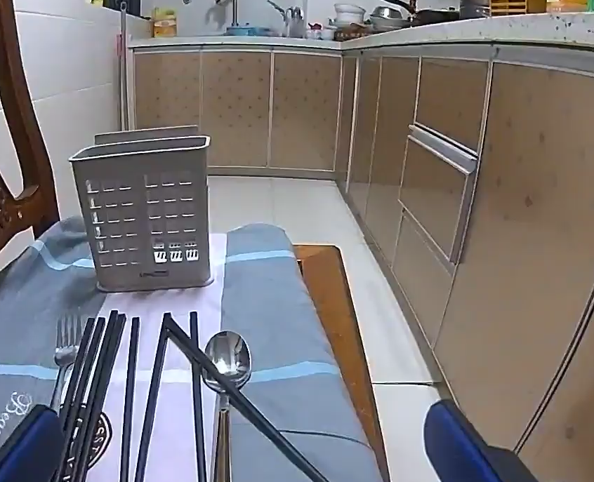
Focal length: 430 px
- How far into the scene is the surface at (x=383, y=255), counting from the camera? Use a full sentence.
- In this image, the depth of the surface at (x=383, y=255) is roughly 1458 millimeters.
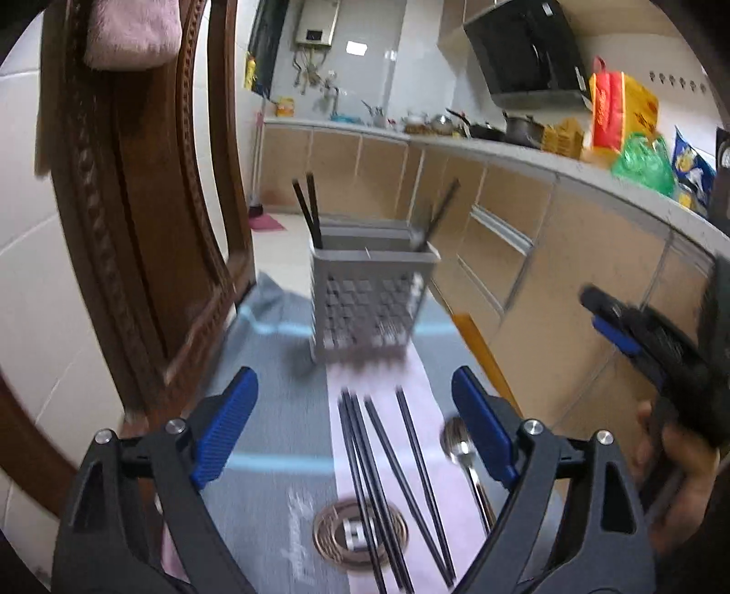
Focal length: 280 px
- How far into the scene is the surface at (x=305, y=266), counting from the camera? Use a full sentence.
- In this image, the depth of the surface at (x=305, y=266) is roughly 1519 millimeters.
